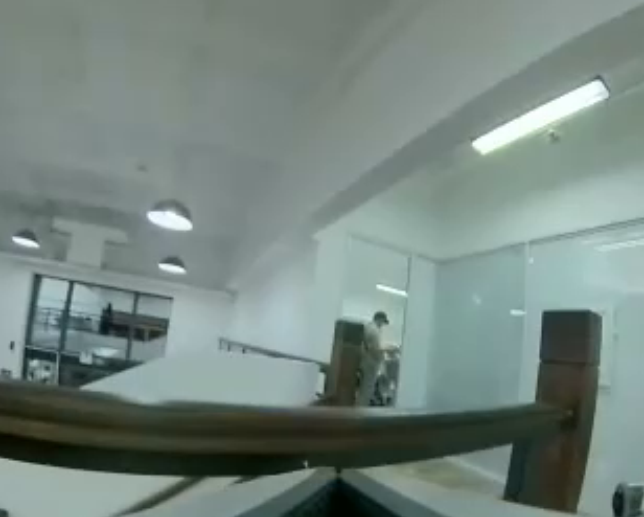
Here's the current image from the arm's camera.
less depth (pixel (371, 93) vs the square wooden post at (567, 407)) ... square wooden post at (567, 407)
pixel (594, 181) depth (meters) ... 2.2
